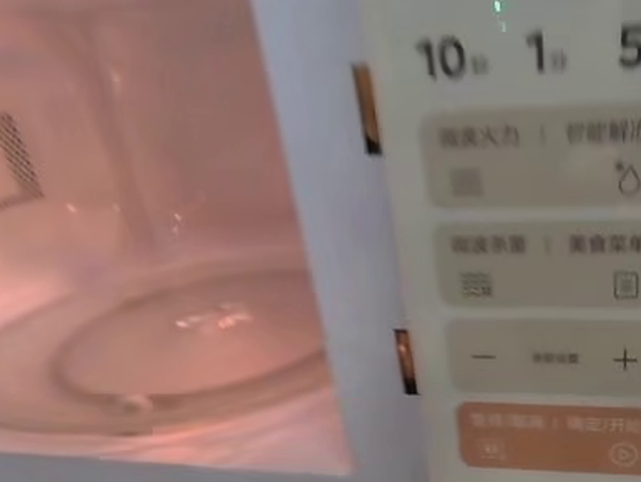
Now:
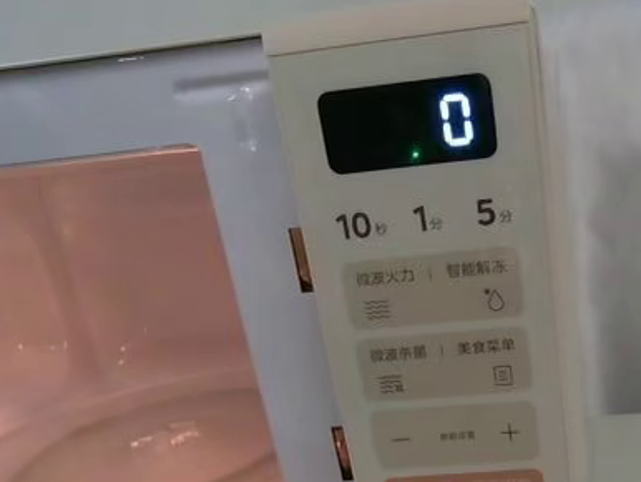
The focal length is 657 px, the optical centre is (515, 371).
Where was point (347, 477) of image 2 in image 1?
[411, 391]
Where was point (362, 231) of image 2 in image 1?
[453, 68]
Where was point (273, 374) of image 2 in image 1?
[325, 260]
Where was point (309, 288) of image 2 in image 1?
[376, 149]
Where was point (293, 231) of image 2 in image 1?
[358, 71]
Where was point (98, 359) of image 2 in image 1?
[151, 227]
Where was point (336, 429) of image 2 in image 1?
[400, 332]
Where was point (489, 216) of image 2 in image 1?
[635, 54]
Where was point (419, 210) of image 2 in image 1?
[535, 39]
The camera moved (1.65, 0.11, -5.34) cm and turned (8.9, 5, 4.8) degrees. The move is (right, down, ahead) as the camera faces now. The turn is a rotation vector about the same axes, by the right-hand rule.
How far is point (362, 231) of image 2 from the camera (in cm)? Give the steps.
Match in image 1: (453, 68)
Lens distortion: small
With the camera's turn undone = (453, 68) rotated by (-8.9, -5, -4.8) degrees = (380, 189)
Disparity in y = 189 - 231 = -42 px
Pixels from centre = 189 - 371 = -182 px
Depth = (focal length * move down - pixels from centre * move ahead) / disparity = (657 * 0.11 - (-182) * (-5.34)) / (-42) = (72.27 - 971.88) / (-42) = -899.61 / (-42) = 21.4 cm
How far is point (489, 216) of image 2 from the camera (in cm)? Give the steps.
Match in image 1: (635, 54)
Lens distortion: small
With the camera's turn undone = (635, 54) rotated by (-8.9, -5, -4.8) degrees = (550, 168)
Disparity in x = 550 - 489 = 61 px
Pixels from centre = 550 - 515 = 35 px
Depth = (focal length * move right - pixels from centre * move ahead) / disparity = (657 * 1.65 - 35 * (-5.34)) / 61 = (1084.05 - (-186.9)) / 61 = 1270.95 / 61 = 20.8 cm
